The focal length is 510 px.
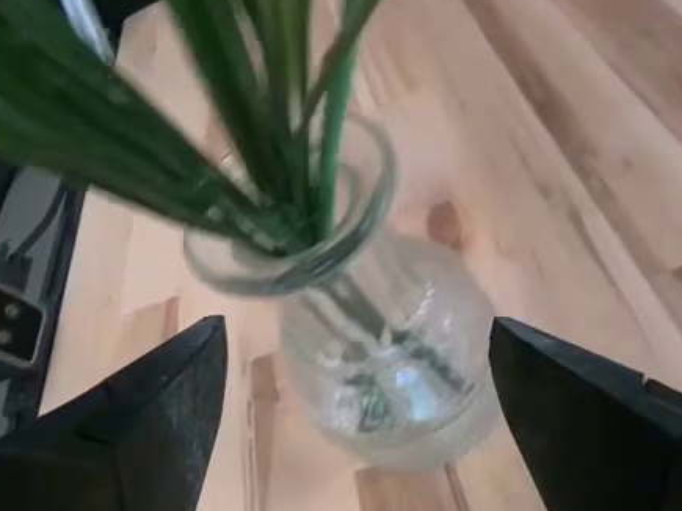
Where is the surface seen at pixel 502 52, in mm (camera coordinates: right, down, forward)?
(97, -123, 308)

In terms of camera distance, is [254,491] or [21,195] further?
[21,195]

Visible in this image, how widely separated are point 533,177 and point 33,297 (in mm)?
306

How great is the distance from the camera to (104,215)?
1.208 feet

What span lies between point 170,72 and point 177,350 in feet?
1.406

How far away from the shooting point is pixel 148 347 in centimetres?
28.2

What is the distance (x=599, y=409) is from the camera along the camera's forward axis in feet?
0.239

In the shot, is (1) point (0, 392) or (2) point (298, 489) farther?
(1) point (0, 392)

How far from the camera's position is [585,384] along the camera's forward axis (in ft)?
0.248

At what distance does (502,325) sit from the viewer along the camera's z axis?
0.334ft

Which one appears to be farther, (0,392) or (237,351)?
(0,392)

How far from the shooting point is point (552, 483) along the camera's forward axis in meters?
0.085

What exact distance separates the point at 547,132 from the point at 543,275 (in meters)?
0.085

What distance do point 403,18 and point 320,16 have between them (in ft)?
0.259

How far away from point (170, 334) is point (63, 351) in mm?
81

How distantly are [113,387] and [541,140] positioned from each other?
0.247m

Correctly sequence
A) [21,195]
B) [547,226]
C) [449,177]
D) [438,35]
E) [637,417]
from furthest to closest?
[21,195] > [438,35] > [449,177] > [547,226] > [637,417]

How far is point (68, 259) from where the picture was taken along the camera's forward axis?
1.153 ft

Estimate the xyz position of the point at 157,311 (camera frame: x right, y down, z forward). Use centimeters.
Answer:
(-10.8, 3.3, 29.5)

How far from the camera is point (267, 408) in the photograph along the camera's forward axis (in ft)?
0.770

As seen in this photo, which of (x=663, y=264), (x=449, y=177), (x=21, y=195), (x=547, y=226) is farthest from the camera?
(x=21, y=195)

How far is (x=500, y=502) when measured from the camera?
0.599ft

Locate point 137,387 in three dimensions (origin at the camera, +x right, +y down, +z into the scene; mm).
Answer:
(-29, 19, 71)
